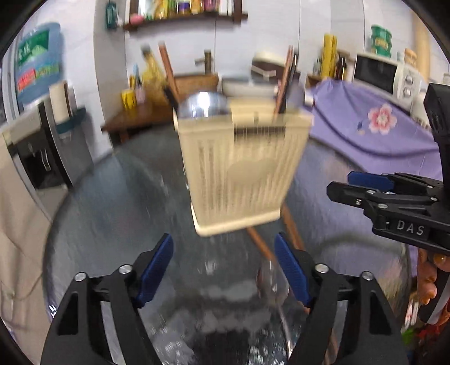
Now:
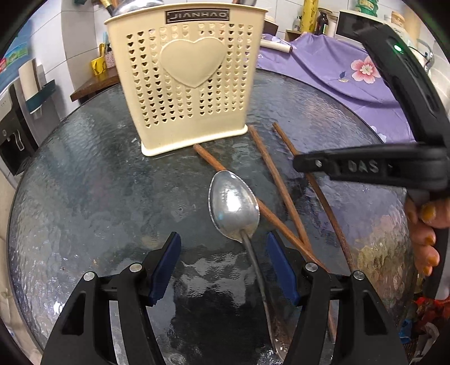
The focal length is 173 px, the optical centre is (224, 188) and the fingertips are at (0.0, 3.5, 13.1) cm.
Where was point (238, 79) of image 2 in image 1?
[281, 180]
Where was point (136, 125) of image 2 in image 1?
[194, 207]
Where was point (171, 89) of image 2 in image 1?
[229, 187]
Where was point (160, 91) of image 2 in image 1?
[220, 187]
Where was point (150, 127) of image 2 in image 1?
[207, 211]
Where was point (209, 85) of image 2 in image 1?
[258, 184]
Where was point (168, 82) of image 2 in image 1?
[228, 183]
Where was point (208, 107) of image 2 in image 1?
[255, 198]
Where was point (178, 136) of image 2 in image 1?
[228, 217]
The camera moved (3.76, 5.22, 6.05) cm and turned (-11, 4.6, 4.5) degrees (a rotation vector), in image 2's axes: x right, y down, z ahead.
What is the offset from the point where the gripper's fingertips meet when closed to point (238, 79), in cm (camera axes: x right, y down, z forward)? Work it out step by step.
Match in image 1: (281, 180)
Lens distortion: too large to triangulate
Depth by eye ≈ 14.7 cm
Right of the camera ≈ 1.3 cm
Down from the camera ≈ -11.0 cm
Offset = (right, down, depth) - fingertips = (1.3, -11.0, 14.7) - (0.0, 3.5, 13.1) = (1.3, -14.5, 1.6) cm
Would closing now pinch that exact spot? no
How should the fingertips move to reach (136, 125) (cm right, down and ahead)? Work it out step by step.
Match in image 1: (194, 207)
Lens distortion: too large to triangulate
Depth by eye ≈ 14.9 cm
Right of the camera ≈ -8.9 cm
Down from the camera ≈ -6.4 cm
Offset = (right, down, depth) - fingertips = (-8.9, -6.4, 14.9) - (0.0, 3.5, 13.1) = (-8.9, -9.9, 1.8) cm
Would closing now pinch that exact spot? no
